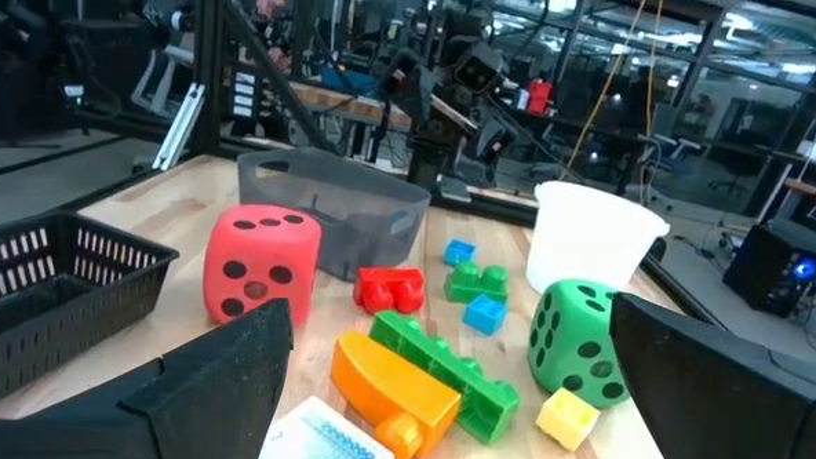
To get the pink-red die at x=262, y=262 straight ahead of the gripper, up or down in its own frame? down
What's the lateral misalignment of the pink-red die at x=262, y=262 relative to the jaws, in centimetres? 12.5 cm to the left
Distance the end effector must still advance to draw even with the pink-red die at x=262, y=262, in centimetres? approximately 20.7 cm
